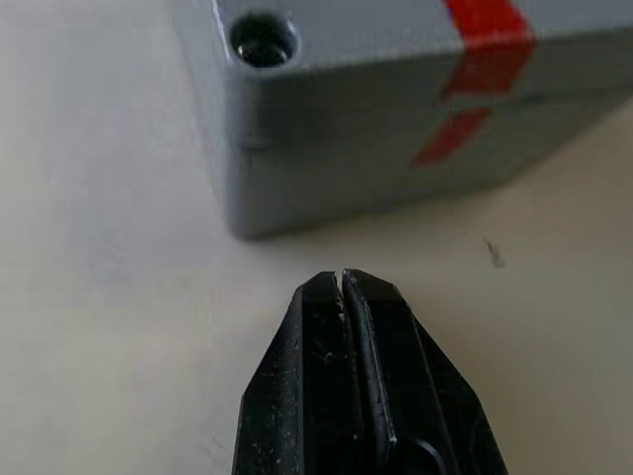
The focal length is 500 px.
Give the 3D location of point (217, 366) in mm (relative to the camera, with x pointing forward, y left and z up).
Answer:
(98, 20, -26)

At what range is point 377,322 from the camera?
7.3 cm

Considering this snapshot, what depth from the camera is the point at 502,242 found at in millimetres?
116

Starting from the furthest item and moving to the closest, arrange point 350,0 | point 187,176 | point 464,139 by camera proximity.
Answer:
point 187,176 > point 464,139 > point 350,0

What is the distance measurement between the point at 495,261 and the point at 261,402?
0.07 m

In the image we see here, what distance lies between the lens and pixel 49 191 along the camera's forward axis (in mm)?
103

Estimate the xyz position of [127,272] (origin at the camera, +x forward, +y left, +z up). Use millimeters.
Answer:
(101, 40, -7)

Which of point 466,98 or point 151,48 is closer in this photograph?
point 466,98

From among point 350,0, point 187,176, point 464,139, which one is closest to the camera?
point 350,0

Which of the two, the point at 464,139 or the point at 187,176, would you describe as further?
the point at 187,176

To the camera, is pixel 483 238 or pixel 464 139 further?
pixel 483 238

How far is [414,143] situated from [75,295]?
72mm

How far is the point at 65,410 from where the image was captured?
9.0cm

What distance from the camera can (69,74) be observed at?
113 mm

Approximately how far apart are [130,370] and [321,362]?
4.8 centimetres

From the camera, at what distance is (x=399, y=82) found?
6.4 cm

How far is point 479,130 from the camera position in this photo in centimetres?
8.3

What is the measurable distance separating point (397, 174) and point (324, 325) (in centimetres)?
3.4

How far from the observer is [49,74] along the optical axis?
0.368 ft

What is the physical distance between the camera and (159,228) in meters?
0.10

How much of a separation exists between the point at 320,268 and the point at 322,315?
34 mm

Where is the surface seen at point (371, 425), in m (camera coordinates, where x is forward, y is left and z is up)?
(0.061, -0.007, -0.023)

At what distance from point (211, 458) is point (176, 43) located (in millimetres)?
95
